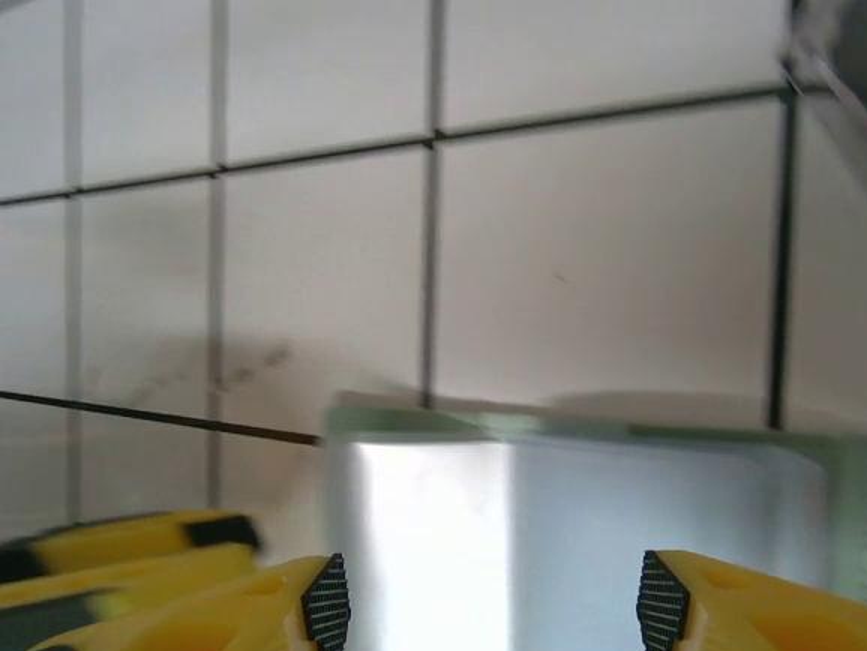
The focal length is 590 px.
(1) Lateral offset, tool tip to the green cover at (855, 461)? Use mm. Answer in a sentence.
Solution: The left/right displacement of the green cover at (855, 461) relative to the tool tip is 84 mm to the right.
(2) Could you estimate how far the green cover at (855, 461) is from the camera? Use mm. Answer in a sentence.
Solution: Looking through the camera, the green cover at (855, 461) is about 135 mm away.
